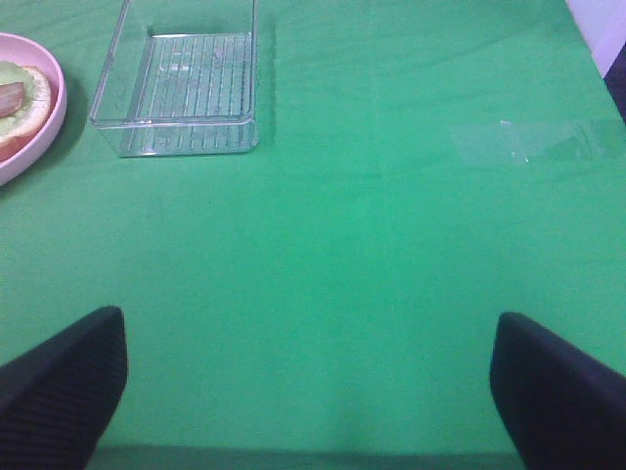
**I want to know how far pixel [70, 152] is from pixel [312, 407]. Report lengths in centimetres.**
30.5 centimetres

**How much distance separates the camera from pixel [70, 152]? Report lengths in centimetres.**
43.7 centimetres

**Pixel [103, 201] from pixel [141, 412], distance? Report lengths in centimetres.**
17.8 centimetres

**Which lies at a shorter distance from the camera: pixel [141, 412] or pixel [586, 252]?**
pixel [141, 412]

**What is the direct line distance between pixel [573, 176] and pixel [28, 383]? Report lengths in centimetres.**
42.7 centimetres

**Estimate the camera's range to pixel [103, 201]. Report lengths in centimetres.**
40.7 centimetres

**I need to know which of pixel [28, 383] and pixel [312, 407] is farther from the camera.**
pixel [312, 407]

